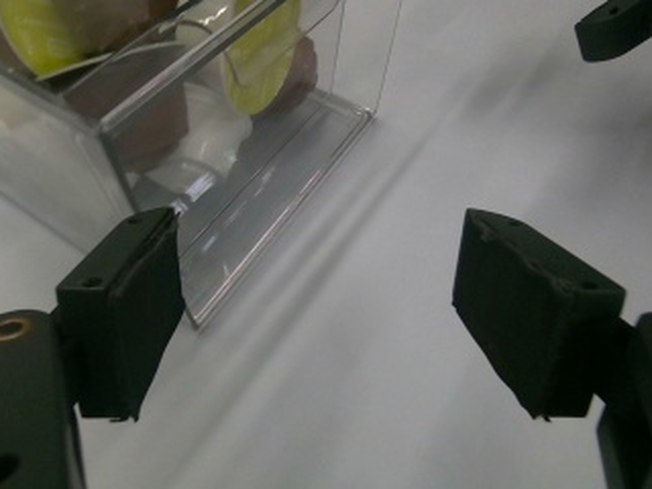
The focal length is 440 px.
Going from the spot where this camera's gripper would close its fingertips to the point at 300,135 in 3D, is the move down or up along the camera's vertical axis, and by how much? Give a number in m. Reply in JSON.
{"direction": "up", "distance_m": 0.055}

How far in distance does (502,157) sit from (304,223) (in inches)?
4.48

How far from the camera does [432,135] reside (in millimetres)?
248

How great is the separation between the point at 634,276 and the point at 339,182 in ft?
0.462

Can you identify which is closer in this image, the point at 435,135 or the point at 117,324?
the point at 117,324

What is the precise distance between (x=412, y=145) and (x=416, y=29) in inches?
4.25

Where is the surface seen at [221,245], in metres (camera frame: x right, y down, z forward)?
(-0.049, 0.000, 0.201)

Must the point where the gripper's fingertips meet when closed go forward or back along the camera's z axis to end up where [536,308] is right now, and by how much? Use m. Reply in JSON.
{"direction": "back", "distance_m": 0.028}

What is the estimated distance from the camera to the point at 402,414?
0.556 ft

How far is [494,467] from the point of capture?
0.163m

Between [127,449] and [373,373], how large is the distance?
0.096 metres

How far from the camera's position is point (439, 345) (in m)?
0.185

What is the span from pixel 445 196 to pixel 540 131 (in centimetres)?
7.7

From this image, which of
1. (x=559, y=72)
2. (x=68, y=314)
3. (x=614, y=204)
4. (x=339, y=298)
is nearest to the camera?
(x=68, y=314)

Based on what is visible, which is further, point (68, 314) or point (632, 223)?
point (632, 223)

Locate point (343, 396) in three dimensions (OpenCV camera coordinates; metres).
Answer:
(0.006, 0.058, 0.171)

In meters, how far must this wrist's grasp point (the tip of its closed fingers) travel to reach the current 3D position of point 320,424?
0.092

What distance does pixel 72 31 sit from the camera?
0.156 m

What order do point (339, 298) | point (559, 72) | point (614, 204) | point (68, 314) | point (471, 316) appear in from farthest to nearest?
point (559, 72)
point (614, 204)
point (339, 298)
point (471, 316)
point (68, 314)

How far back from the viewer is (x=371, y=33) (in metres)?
0.294

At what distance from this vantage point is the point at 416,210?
0.220m

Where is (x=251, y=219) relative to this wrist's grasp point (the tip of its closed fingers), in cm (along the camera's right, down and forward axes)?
(-3.2, -0.8, 10.2)

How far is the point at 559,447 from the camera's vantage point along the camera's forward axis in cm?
16.8

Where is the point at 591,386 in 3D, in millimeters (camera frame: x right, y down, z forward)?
(44, 24, 77)

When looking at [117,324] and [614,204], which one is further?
[614,204]

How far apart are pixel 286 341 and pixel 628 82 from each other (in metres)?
0.262

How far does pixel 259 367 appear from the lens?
174 mm
